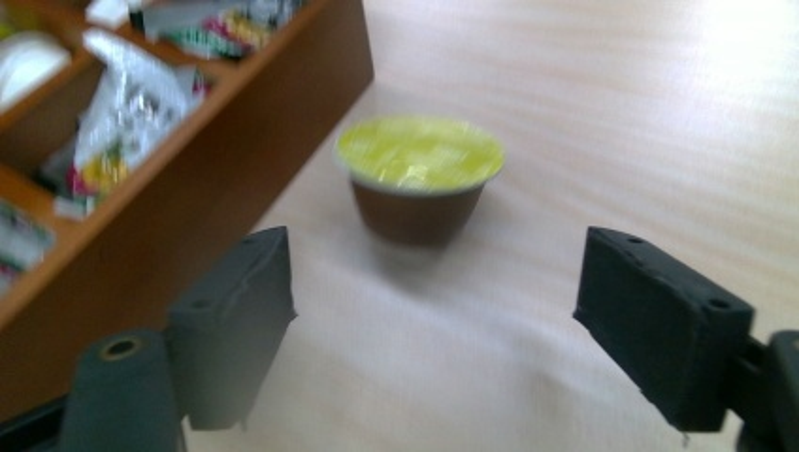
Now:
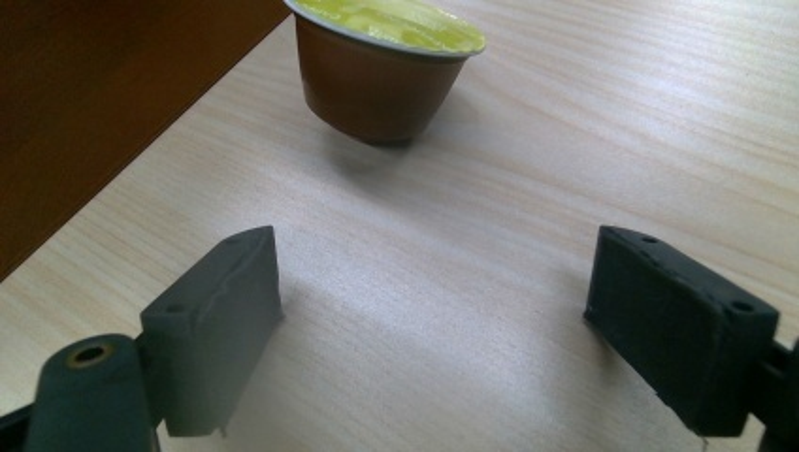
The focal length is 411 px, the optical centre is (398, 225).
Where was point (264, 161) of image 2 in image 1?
[328, 260]
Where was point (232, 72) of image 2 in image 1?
[298, 177]
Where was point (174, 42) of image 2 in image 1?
[254, 167]
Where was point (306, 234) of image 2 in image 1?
[365, 329]
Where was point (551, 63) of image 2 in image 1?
[576, 157]
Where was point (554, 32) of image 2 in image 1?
[579, 125]
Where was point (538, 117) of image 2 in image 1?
[563, 213]
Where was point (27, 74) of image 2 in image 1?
[157, 222]
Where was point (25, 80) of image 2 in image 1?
[156, 226]
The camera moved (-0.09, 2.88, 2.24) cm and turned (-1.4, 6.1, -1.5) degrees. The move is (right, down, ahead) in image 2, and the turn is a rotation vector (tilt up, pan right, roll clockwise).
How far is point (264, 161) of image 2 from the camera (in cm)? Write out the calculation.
In image 1: (328, 260)
Lens distortion: small
Corrected for the turn = (328, 260) rotated by (1.4, -6.1, 1.5) degrees = (281, 248)
Shift in y = 248 − 161 = 87 px
Pixels from centre = 248 − 225 = 23 px
Depth = (focal length × move down − pixels from centre × move ahead) ÷ shift = (411 × 2.88 − 23 × 2.24) ÷ 87 = (1183.68 − 51.52) ÷ 87 = 1132.16 ÷ 87 = 13.0 cm
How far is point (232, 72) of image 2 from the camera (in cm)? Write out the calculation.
In image 1: (298, 177)
Lens distortion: small
Corrected for the turn = (298, 177) rotated by (1.4, -6.1, 1.5) degrees = (251, 162)
Shift in y = 162 − 72 = 90 px
Pixels from centre = 162 − 225 = -63 px
Depth = (focal length × move down − pixels from centre × move ahead) ÷ shift = (411 × 2.88 − (-63) × 2.24) ÷ 90 = (1183.68 − (-141.12)) ÷ 90 = 1324.8 ÷ 90 = 14.7 cm
